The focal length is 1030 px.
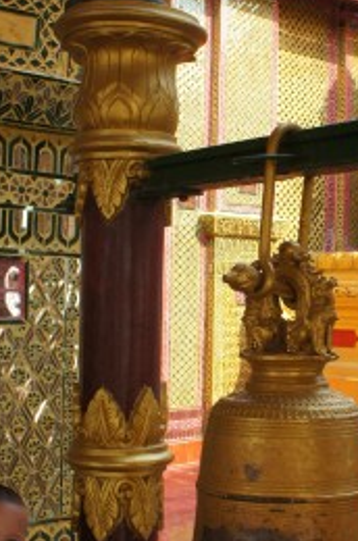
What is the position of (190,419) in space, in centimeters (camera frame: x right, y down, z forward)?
(11, 137, 952)

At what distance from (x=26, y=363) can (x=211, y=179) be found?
182 centimetres

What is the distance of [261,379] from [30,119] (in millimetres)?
2337

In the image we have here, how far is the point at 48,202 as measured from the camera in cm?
406

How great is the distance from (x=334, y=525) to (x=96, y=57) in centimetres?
141

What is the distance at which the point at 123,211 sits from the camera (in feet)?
8.91

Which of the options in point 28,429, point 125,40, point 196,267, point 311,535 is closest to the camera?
point 311,535

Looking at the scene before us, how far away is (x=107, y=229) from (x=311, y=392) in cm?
103

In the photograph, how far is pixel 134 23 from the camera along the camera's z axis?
101 inches

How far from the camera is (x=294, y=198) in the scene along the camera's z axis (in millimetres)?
10711

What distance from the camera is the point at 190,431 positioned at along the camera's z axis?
31.3 feet

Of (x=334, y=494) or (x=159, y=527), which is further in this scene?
(x=159, y=527)

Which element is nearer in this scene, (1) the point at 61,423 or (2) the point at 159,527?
(2) the point at 159,527

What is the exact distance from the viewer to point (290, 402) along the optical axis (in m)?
1.83

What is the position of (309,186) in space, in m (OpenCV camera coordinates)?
(0.24, -0.16, 1.93)

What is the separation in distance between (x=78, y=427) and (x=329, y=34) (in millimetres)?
8728

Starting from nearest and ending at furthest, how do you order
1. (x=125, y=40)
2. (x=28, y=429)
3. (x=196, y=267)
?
(x=125, y=40) < (x=28, y=429) < (x=196, y=267)

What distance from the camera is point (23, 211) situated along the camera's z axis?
398cm

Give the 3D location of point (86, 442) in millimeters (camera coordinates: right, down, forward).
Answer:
(-241, 450, 2736)

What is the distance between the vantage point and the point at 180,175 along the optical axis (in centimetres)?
252

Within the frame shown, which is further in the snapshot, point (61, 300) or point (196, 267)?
point (196, 267)

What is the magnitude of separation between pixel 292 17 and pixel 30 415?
7408mm

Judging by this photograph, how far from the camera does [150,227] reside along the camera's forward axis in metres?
2.77
